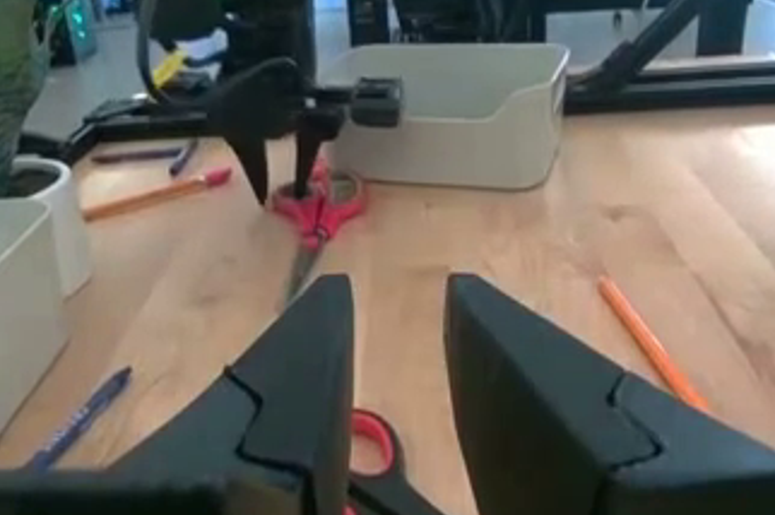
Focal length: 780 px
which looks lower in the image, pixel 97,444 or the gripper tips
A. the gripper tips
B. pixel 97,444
B
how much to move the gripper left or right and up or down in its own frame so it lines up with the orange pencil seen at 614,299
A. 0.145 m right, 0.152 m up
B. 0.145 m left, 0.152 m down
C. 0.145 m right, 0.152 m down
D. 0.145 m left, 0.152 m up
C
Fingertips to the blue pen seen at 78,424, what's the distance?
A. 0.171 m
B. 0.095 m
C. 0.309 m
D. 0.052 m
C
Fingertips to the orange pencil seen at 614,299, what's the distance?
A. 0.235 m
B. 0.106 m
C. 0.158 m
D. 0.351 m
D
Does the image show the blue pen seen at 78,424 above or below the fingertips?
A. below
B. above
A
